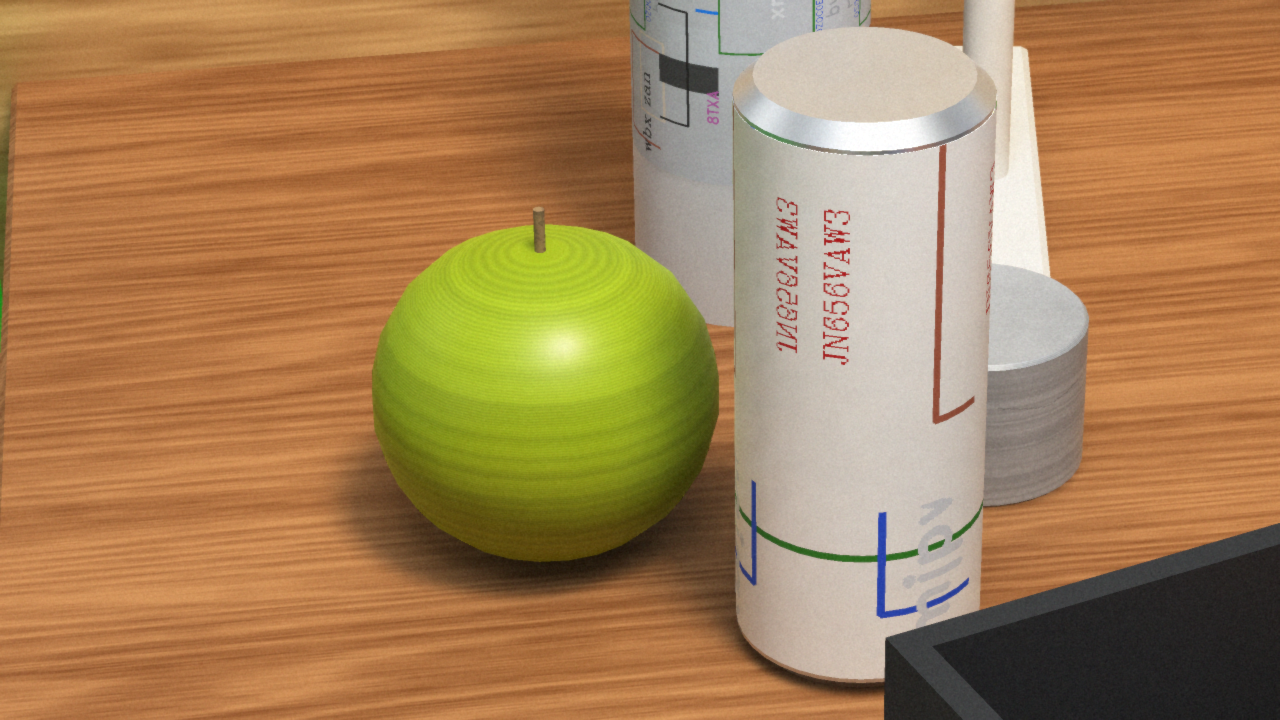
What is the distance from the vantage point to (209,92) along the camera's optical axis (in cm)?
101.4

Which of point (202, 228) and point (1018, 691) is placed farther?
point (202, 228)

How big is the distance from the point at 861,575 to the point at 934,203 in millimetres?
86

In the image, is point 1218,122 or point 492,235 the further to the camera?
point 1218,122

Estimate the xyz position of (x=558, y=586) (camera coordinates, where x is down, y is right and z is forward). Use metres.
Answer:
(0.051, -0.018, 0.788)

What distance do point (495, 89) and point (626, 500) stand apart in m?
0.27

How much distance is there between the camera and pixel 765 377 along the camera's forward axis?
720 millimetres

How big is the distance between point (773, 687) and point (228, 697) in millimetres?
117

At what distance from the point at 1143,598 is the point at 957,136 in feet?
0.33

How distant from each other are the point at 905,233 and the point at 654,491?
10.6 centimetres

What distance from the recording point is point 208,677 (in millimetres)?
760

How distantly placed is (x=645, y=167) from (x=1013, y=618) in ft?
0.89

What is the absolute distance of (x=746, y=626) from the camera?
0.76m

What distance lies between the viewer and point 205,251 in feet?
3.05

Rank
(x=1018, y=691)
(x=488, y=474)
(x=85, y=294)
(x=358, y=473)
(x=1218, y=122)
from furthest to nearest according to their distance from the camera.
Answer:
1. (x=1218, y=122)
2. (x=85, y=294)
3. (x=358, y=473)
4. (x=488, y=474)
5. (x=1018, y=691)

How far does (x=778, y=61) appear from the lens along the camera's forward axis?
27.95 inches

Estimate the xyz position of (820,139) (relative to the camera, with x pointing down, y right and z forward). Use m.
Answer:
(-0.043, 0.035, 0.685)

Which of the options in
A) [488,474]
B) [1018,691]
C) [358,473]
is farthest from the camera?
[358,473]

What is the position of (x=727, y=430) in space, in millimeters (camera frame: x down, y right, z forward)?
(17, 21, 845)

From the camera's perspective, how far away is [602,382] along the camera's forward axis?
75.5cm

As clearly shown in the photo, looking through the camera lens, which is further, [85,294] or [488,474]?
[85,294]

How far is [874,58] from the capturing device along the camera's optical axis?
27.96 inches

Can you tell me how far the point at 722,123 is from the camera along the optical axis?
0.86 m
